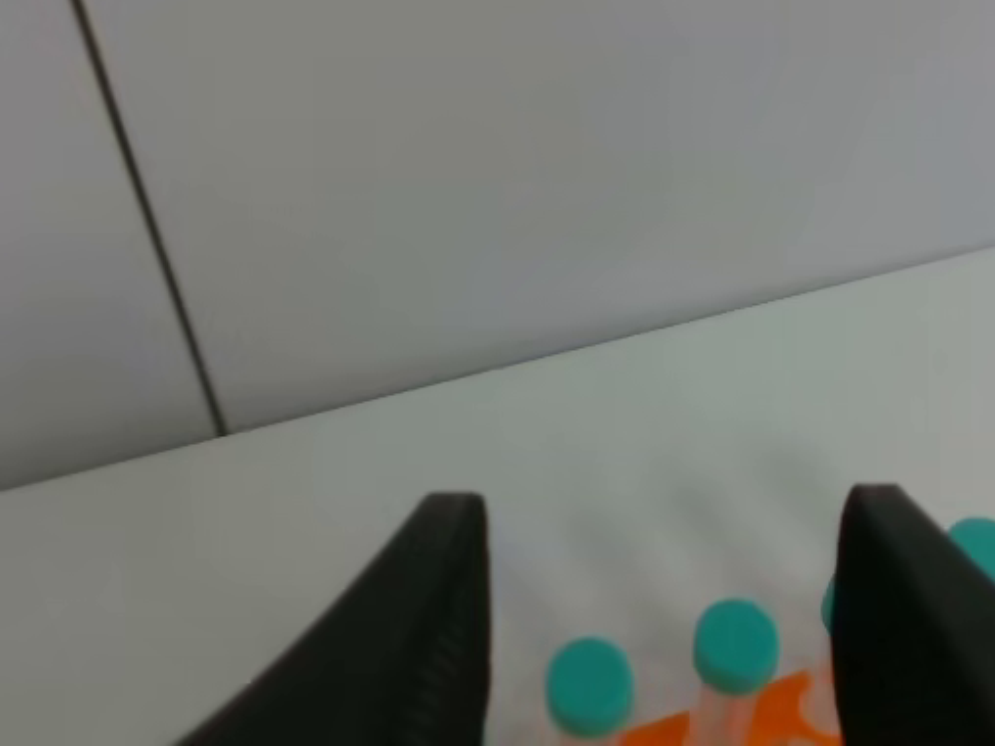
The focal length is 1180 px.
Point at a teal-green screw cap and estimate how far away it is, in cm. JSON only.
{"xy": [590, 688], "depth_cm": 27.1}
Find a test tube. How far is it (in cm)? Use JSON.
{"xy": [737, 639], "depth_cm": 28.1}
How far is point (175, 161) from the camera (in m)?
0.383
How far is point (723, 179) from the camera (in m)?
0.481
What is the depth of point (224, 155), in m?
0.388
